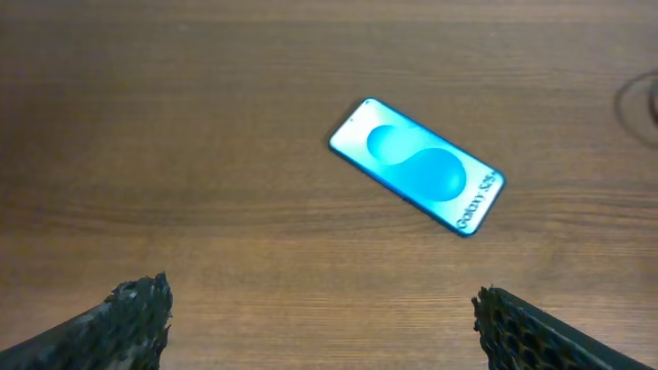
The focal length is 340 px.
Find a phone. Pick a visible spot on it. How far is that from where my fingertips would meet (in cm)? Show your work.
Where the fingertips would meet: at (326, 303), depth ~ 9.5 cm
Phone: at (430, 173), depth ~ 31.2 cm
Forward = object depth - fingertip depth = 31.2 - 9.5 = 21.7 cm
Right of the fingertips ~ 9.5 cm
Down from the fingertips ~ -4.5 cm
Total distance = sqrt(forward**2 + right**2 + down**2) = sqrt(21.7**2 + 9.5**2 + (-4.5)**2) = 24.1 cm
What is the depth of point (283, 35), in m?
0.406
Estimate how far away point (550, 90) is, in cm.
37.0
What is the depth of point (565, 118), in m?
0.353
